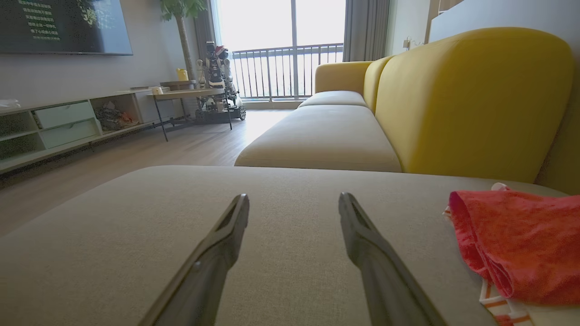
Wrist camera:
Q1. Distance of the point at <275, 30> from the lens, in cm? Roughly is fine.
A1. 362 cm or so.

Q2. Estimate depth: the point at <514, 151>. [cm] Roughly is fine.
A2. I'd estimate 53 cm.

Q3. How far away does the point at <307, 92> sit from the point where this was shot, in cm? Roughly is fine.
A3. 392 cm.

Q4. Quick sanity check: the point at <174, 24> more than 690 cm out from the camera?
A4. No.

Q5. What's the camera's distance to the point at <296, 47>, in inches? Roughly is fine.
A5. Around 144 in.

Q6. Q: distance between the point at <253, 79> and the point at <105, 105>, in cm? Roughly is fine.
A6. ~242 cm

